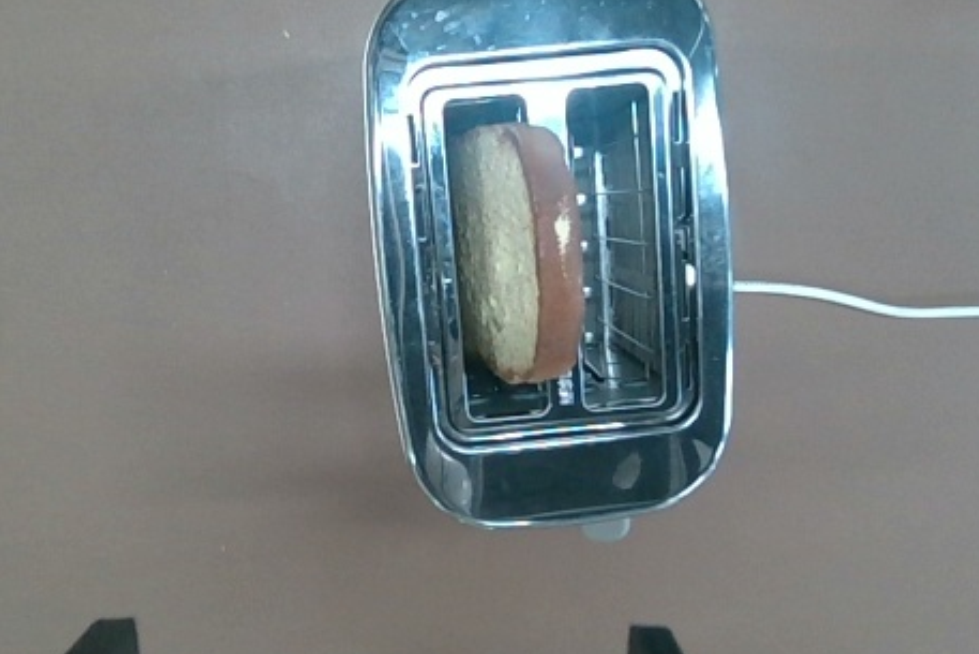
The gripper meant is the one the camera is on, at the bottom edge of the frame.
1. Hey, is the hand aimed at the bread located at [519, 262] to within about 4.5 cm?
no
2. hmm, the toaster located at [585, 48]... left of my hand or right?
right
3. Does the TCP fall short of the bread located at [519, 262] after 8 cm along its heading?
yes
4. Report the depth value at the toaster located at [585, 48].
35 cm
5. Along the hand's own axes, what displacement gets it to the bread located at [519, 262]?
4 cm right, then 7 cm up, then 17 cm forward
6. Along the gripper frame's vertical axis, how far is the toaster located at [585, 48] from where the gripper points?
16 cm up
